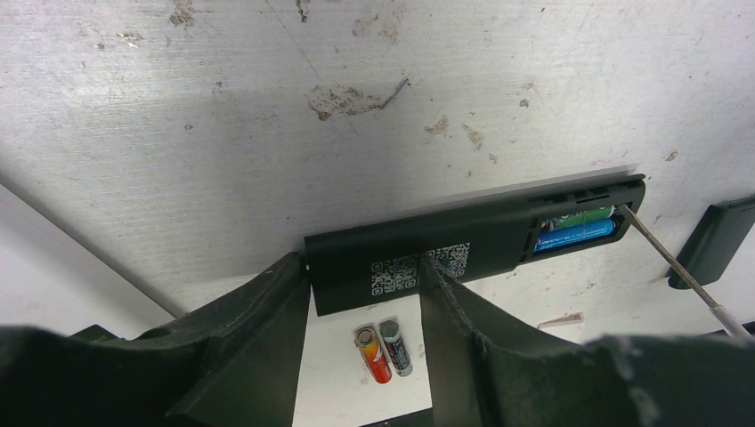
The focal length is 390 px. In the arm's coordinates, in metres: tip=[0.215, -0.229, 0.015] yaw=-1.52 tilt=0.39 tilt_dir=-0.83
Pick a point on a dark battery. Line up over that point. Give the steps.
Dark battery: at (389, 326)
Going straight down, the gripper lands at: (362, 261)
Offset right in the image ≈ 0.014 m
Offset up in the image ≈ -0.055 m
Image right, in the arm's axes = (cos(yaw), sin(yaw)) = (cos(-1.52), sin(-1.52)) = (0.051, -0.999)
Image up, in the arm's axes = (-sin(yaw), cos(yaw)) = (0.999, 0.051)
Move = offset right * image right + offset up * image up = 0.014 * (0.051, -0.999) + (-0.055) * (0.999, 0.051) = (-0.054, -0.017) m
Target = tip + move = (0.215, -0.229) + (-0.054, -0.017) = (0.161, -0.246) m
Length of the move = sqrt((-0.054)^2 + (-0.017)^2) = 0.057 m
Lined up before moving (within 0.02 m)? 0.057 >= 0.02, so no
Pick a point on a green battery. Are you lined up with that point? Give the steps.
Green battery: at (570, 220)
Going straight down, the gripper lands at: (362, 261)
Offset right in the image ≈ 0.092 m
Offset up in the image ≈ 0.002 m
Image right, in the arm's axes = (cos(yaw), sin(yaw)) = (cos(-1.52), sin(-1.52)) = (0.051, -0.999)
Image up, in the arm's axes = (-sin(yaw), cos(yaw)) = (0.999, 0.051)
Move = offset right * image right + offset up * image up = 0.092 * (0.051, -0.999) + 0.002 * (0.999, 0.051) = (0.007, -0.092) m
Target = tip + move = (0.215, -0.229) + (0.007, -0.092) = (0.222, -0.321) m
Length of the move = sqrt(0.007^2 + (-0.092)^2) = 0.092 m
Lined up (within 0.02 m)? 0.092 >= 0.02, so no
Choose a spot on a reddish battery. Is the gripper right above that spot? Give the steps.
Reddish battery: at (365, 340)
Going straight down, the gripper lands at: (362, 261)
Offset right in the image ≈ 0.001 m
Offset up in the image ≈ -0.056 m
Image right, in the arm's axes = (cos(yaw), sin(yaw)) = (cos(-1.52), sin(-1.52)) = (0.051, -0.999)
Image up, in the arm's axes = (-sin(yaw), cos(yaw)) = (0.999, 0.051)
Move = offset right * image right + offset up * image up = 0.001 * (0.051, -0.999) + (-0.056) * (0.999, 0.051) = (-0.056, -0.004) m
Target = tip + move = (0.215, -0.229) + (-0.056, -0.004) = (0.159, -0.233) m
Length of the move = sqrt((-0.056)^2 + (-0.004)^2) = 0.056 m
Lined up (within 0.02 m)? 0.056 >= 0.02, so no
